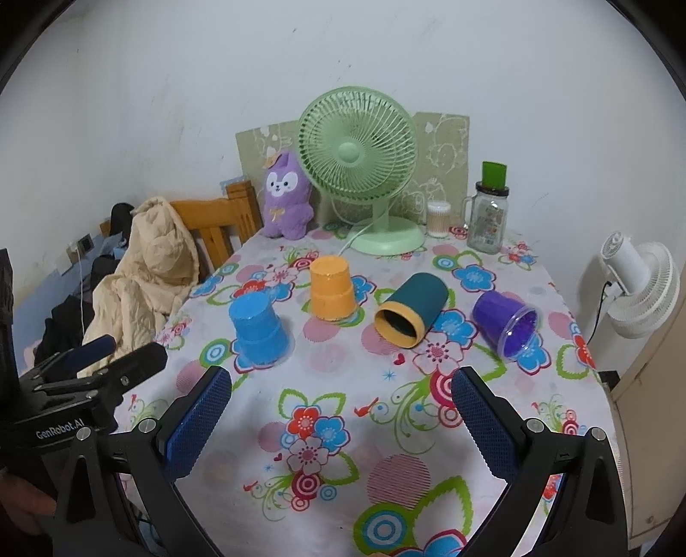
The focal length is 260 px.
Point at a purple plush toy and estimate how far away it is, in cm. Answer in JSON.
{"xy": [287, 213], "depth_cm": 59.8}
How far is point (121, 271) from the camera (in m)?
0.631
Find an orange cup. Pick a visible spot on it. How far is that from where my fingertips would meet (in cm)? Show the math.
Where the fingertips would meet: at (342, 365), depth ≈ 12.9 cm
Orange cup: at (332, 292), depth ≈ 35.3 cm
Forward = object depth - fingertip depth = 35.3 - 12.9 = 22.4 cm
Right of the fingertips ≈ -1.2 cm
Down from the fingertips ≈ -3.7 cm
Straight-line distance = √(forward² + right² + down²) = √(22.4² + (-1.2)² + (-3.7)²) = 22.7 cm
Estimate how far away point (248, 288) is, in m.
0.480
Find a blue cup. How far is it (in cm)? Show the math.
Location: (260, 335)
Edge pixels: (247, 293), (270, 364)
Span in pixels = √((270 - 247)² + (364 - 293)²) = 75 px
Real span ≈ 9.5 cm
Distance from the camera = focal length · real span / span in pixels = 260 · 9.5 / 75 = 32.9 cm
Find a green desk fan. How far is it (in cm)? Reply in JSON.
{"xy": [356, 136], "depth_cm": 36.6}
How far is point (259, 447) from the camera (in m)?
0.235
